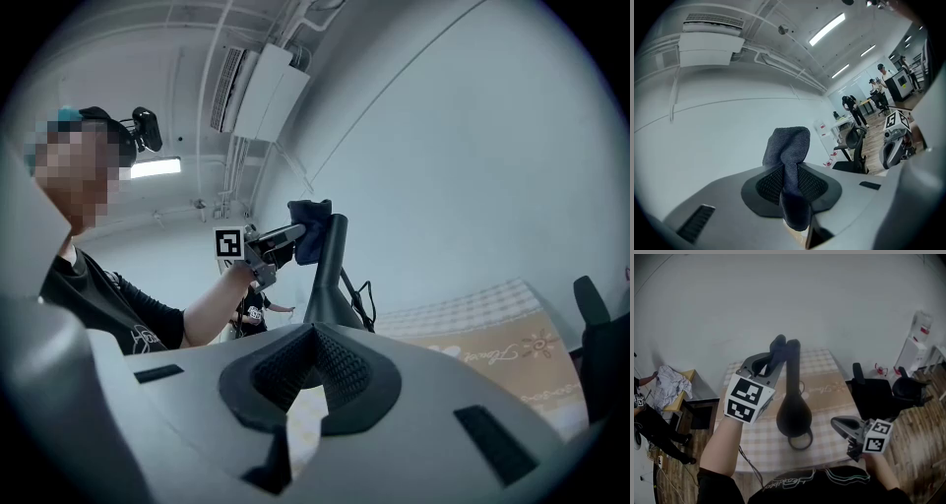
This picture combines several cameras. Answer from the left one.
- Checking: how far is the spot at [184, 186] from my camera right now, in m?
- 1.84 metres
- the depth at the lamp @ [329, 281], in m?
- 0.25 metres
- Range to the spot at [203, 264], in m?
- 2.23 metres
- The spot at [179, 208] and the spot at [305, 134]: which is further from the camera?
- the spot at [179, 208]
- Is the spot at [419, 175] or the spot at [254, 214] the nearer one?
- the spot at [419, 175]
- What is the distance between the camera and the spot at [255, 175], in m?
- 2.31 metres
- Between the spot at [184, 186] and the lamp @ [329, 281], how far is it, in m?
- 2.85 metres
